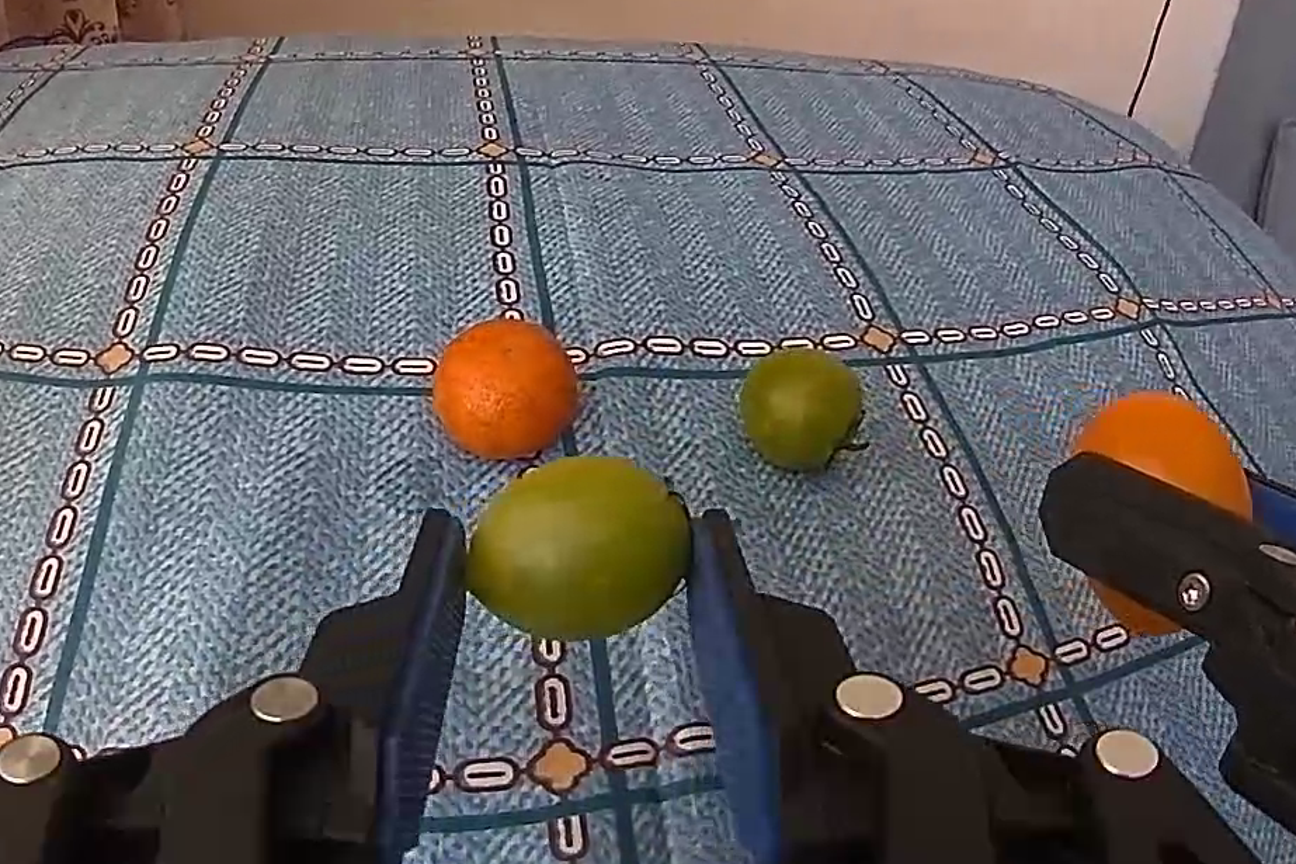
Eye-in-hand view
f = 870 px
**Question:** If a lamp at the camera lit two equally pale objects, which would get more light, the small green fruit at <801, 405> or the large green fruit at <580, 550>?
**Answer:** the large green fruit

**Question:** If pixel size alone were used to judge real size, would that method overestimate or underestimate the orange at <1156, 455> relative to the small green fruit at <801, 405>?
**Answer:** overestimate

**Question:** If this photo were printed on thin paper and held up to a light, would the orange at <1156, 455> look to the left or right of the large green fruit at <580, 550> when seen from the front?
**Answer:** right

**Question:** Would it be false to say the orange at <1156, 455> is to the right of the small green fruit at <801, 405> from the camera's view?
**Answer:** no

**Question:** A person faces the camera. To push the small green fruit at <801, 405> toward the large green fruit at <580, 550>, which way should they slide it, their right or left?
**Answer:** right

